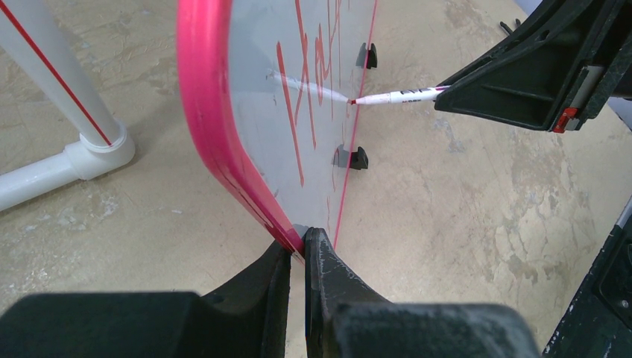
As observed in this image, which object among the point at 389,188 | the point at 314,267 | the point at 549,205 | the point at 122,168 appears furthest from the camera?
the point at 549,205

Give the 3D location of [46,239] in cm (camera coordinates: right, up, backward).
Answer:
(-23.2, -4.8, -26.7)

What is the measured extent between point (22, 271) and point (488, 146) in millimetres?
529

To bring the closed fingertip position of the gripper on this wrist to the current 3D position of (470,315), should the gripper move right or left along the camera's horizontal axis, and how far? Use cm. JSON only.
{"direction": "right", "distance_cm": 2.3}

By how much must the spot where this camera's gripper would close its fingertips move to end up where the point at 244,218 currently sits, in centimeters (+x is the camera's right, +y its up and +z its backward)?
(-6.8, -1.2, -17.3)

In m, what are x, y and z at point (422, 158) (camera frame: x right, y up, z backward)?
(0.130, 0.030, -0.409)

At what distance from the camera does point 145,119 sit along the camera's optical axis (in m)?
0.323

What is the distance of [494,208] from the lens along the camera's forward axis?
16.42 inches

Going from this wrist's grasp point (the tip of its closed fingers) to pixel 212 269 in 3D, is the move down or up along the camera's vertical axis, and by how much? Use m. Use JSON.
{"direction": "down", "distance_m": 0.057}

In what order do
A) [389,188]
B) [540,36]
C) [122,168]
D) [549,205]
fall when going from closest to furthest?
[540,36]
[122,168]
[389,188]
[549,205]

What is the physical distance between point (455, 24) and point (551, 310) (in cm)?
43.7

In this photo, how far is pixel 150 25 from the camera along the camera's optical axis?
0.357 meters

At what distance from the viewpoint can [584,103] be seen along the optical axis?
214 mm

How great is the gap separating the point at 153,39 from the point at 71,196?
0.620ft

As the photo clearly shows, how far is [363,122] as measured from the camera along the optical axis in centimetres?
39.9

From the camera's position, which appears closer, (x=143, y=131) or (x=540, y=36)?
(x=540, y=36)

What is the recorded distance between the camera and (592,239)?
17.78 inches

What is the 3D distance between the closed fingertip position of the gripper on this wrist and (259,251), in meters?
0.180

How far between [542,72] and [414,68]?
25.4 cm

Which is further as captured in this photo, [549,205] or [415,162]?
[549,205]

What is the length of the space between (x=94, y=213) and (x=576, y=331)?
1.807 ft

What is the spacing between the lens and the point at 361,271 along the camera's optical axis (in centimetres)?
33.9

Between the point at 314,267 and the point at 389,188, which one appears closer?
the point at 314,267

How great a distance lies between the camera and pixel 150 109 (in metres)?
0.327

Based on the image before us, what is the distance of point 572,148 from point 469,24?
257 mm

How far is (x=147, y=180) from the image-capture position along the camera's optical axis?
0.305 meters

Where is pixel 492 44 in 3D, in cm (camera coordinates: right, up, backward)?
(28.4, 22.7, -52.5)
